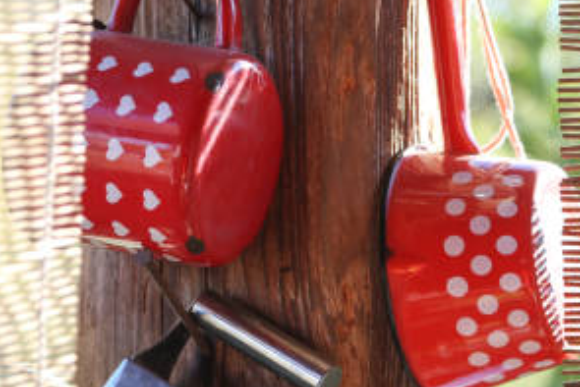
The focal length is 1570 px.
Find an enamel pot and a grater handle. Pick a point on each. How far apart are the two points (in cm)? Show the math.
Enamel pot: at (470, 232), depth ≈ 67.6 cm
Grater handle: at (262, 342), depth ≈ 69.0 cm
Offset in the image plane ≈ 10.3 cm
Depth offset = 69.0 - 67.6 = 1.4 cm
Total distance = √(offset in the image plane² + depth offset²) = √(10.3² + 1.4²) = 10.4 cm
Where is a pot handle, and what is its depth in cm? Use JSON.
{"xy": [445, 26], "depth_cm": 69.9}
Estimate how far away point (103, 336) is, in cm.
76.4
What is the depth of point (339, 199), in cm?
70.5
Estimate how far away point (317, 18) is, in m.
0.707
